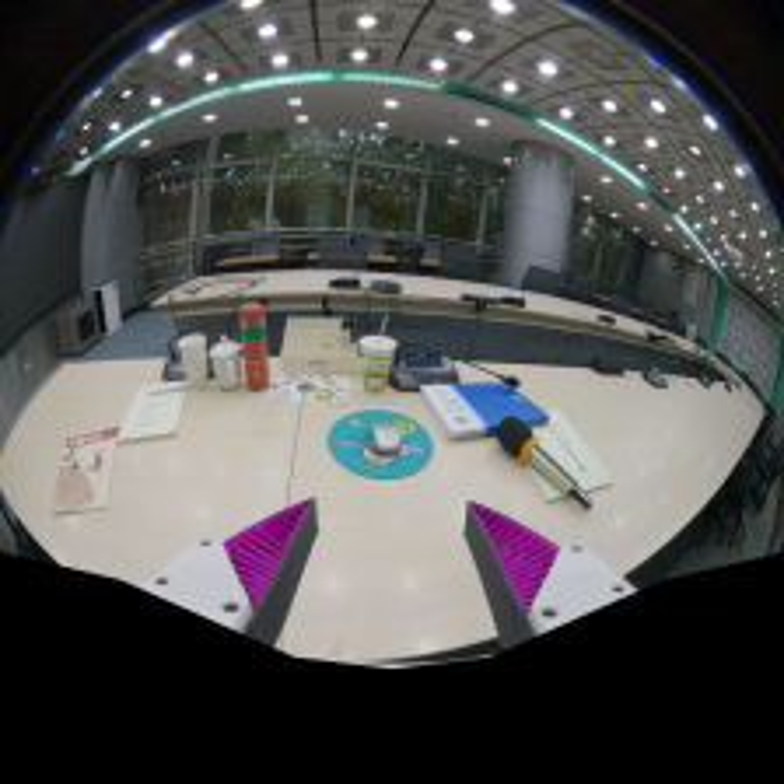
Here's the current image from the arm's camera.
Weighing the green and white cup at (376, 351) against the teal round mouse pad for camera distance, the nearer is the teal round mouse pad.
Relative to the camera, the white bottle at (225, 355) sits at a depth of 67.8 cm.
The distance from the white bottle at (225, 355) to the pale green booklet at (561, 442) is 85.7 cm.
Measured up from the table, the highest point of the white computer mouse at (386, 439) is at 3.3 cm.
